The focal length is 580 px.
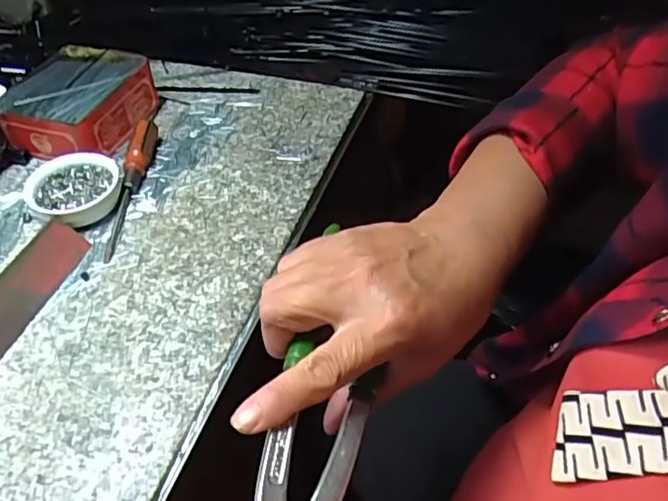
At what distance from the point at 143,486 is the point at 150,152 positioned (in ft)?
0.97

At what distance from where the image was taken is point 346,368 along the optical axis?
0.821ft

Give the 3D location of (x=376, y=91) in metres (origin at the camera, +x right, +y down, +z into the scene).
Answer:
(0.043, -0.164, 0.597)

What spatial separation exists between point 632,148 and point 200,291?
0.972ft

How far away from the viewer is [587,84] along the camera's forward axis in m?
0.36

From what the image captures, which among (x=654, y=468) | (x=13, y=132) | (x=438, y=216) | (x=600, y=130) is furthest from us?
(x=13, y=132)

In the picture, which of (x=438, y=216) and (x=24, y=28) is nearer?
(x=438, y=216)

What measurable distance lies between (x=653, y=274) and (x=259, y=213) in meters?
0.29

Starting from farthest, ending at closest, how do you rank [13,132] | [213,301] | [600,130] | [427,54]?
[427,54]
[13,132]
[213,301]
[600,130]

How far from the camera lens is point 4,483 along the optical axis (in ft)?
1.05

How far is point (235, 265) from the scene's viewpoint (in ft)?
1.42

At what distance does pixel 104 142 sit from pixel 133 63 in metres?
0.09

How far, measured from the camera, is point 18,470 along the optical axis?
32.6 centimetres

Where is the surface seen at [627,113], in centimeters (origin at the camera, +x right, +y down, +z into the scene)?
(17.4, -8.1, 34.8)

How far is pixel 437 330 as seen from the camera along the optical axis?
0.27 metres

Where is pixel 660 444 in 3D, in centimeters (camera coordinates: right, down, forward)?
(12.8, 7.6, 23.1)

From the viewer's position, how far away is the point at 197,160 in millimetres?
525

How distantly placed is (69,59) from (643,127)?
0.52 m

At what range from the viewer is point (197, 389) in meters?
0.36

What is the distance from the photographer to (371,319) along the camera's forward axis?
25.5 cm

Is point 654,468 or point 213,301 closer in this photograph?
point 654,468

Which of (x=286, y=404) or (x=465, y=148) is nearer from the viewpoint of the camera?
(x=286, y=404)

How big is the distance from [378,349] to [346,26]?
47.9 cm
